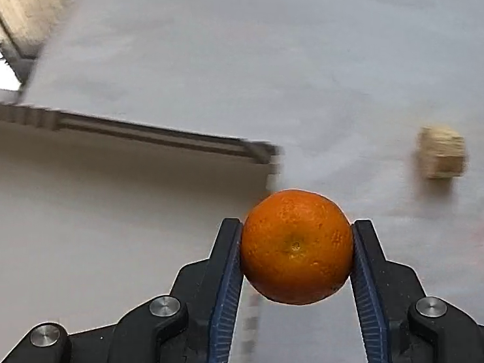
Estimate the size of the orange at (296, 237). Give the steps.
Actual span ≈ 3.3 cm
Edge pixels: (296, 190), (296, 304)
Span in the image = 304 - 190 = 114 px
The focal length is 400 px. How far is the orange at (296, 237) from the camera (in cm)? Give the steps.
Depth = focal length · actual span / span in the image = 400 · 3.3 / 114 = 11.6 cm
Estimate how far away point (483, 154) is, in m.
0.243
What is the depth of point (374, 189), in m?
0.226
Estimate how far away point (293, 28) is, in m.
0.281
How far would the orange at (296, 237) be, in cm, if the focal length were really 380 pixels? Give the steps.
Depth = focal length · actual span / span in the image = 380 · 3.3 / 114 = 11.0 cm
